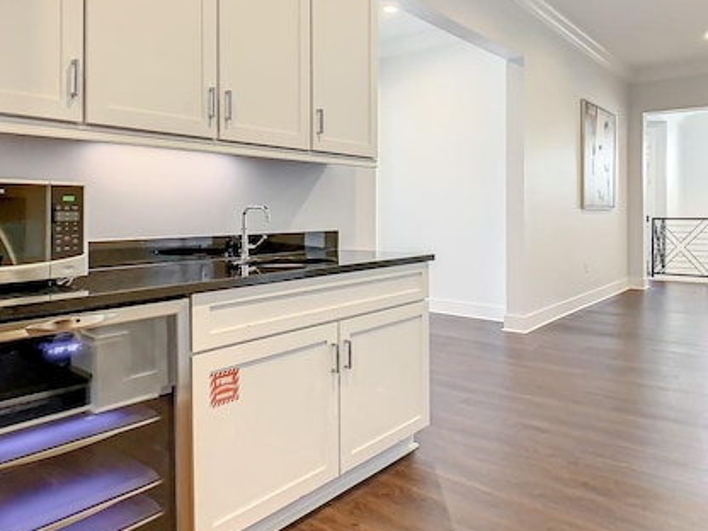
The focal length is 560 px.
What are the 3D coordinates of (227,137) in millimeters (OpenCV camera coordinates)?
(-456, -469, 2029)

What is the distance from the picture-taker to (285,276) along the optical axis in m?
1.87

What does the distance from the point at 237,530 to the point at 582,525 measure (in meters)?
1.18

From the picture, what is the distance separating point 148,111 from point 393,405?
1.49 m

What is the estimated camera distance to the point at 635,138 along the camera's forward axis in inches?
288

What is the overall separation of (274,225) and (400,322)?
746 mm

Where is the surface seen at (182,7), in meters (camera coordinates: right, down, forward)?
(-0.57, -0.86, 1.83)

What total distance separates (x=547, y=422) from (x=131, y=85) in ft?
8.13

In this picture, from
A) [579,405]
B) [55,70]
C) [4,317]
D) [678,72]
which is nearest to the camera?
[4,317]

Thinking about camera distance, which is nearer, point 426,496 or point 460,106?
point 426,496

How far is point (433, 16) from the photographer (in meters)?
3.55

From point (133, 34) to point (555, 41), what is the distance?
4.65m

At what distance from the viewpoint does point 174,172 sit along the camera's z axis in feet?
7.35

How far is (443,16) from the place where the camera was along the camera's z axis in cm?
357

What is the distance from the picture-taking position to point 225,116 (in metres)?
2.01

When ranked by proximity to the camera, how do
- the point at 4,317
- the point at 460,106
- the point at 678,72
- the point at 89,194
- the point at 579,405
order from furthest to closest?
the point at 678,72 > the point at 460,106 > the point at 579,405 > the point at 89,194 > the point at 4,317

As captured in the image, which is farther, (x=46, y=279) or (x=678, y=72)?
(x=678, y=72)

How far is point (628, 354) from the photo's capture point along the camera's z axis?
165 inches

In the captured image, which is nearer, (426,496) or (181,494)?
(181,494)

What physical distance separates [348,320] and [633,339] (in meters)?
3.44

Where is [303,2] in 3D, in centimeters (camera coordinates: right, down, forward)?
(-21, -108, 224)

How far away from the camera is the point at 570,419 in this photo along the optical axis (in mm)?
2977

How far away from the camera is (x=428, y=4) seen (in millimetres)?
3399
